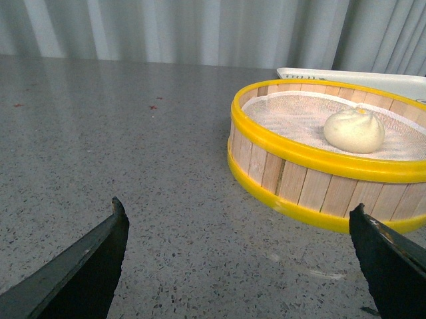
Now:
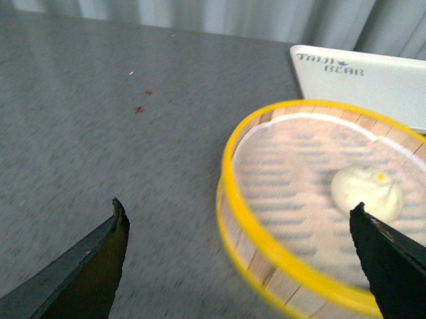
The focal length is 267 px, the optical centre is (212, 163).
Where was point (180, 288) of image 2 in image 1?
[203, 205]
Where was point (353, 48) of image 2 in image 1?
[330, 69]
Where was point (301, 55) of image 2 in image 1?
[287, 75]
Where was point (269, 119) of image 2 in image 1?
[266, 94]
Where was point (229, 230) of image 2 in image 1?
[241, 160]
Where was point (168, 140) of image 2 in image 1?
[180, 123]
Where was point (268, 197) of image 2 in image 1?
hidden
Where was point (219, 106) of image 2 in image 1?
[221, 104]
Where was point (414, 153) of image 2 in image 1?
[389, 109]
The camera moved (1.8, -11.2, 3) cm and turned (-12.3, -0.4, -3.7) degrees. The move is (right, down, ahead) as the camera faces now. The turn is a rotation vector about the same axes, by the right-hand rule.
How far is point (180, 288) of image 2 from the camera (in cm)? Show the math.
In image 1: (203, 205)
Lens distortion: small
Without the rotation = (203, 205) rotated by (12.3, 0.4, 3.7) degrees = (204, 147)
Parallax in y = 147 - 288 = -141 px
Pixels from centre = 147 - 163 = -16 px
Depth = (focal length * move down - pixels from centre * move ahead) / parallax = (267 * (-11.2) - (-16) * 3) / (-141) = (-2990.4 - (-48)) / (-141) = -2942.4 / (-141) = 20.9 cm
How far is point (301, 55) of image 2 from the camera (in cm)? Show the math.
In image 1: (287, 75)
Lens distortion: small
Without the rotation = (287, 75) rotated by (12.3, 0.4, 3.7) degrees = (305, 11)
Parallax in y = 11 - 55 = -44 px
Pixels from centre = 11 - 163 = -152 px
Depth = (focal length * move down - pixels from centre * move ahead) / parallax = (267 * (-11.2) - (-152) * 3) / (-44) = (-2990.4 - (-456)) / (-44) = -2534.4 / (-44) = 57.6 cm
